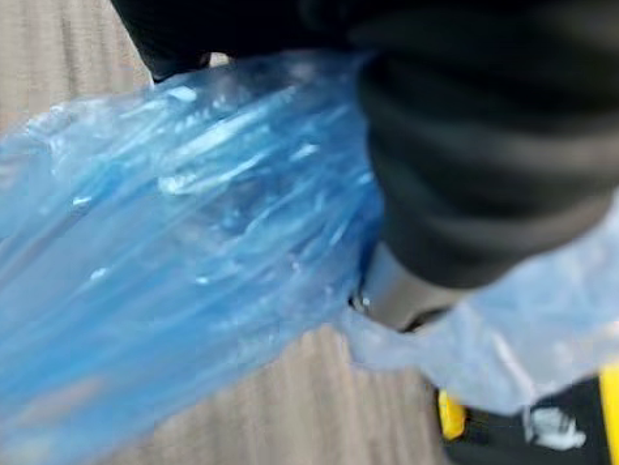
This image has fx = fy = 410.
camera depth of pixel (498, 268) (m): 0.074
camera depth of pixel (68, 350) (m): 0.110
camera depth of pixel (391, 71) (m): 0.061
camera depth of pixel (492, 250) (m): 0.067
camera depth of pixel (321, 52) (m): 0.096
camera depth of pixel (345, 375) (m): 0.761
